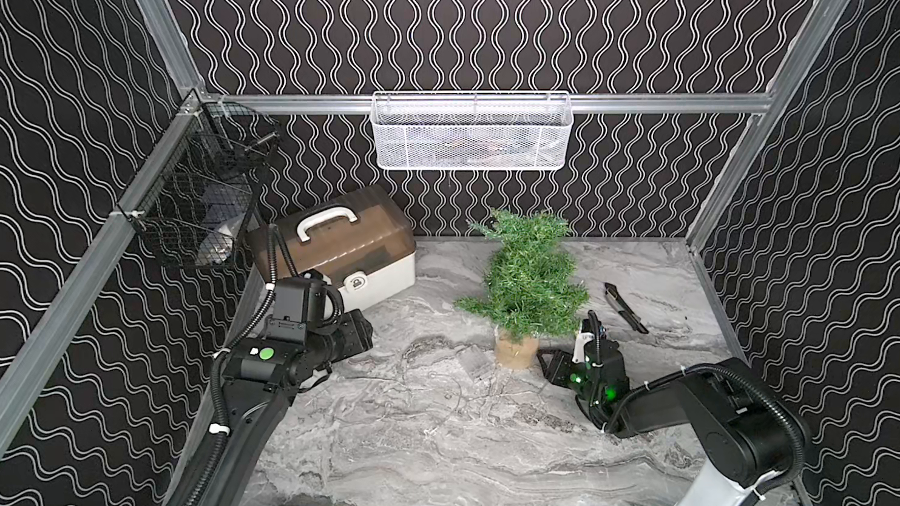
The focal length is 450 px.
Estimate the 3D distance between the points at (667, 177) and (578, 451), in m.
0.698
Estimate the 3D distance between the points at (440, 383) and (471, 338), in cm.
12.9
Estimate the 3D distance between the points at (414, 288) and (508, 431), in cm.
41.4
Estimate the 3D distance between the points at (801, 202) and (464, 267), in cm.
72.2
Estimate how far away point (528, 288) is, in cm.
75.9
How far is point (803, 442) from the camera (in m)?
0.493
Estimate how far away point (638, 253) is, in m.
1.202
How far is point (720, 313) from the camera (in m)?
1.144
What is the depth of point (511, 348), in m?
0.962
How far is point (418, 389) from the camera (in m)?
0.952
